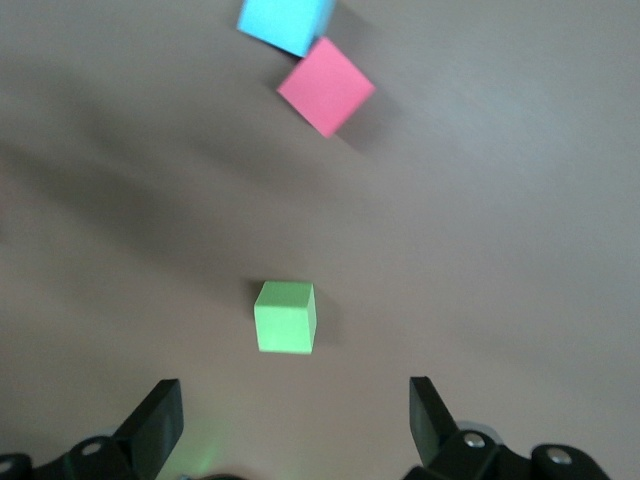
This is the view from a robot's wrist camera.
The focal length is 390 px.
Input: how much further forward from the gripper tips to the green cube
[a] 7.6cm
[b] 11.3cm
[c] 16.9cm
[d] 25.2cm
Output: [d]
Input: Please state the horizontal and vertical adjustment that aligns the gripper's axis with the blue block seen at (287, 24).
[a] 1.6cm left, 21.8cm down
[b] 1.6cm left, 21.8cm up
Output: [b]
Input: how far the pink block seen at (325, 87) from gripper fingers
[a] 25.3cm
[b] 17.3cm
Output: [a]
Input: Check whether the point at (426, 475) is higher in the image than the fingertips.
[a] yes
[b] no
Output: [b]
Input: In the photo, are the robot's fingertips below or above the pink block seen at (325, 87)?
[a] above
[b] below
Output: [b]
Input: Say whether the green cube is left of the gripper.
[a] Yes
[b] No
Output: [a]
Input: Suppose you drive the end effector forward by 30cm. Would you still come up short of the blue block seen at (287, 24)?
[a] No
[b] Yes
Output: [a]
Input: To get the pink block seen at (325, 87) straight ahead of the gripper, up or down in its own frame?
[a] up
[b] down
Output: [a]
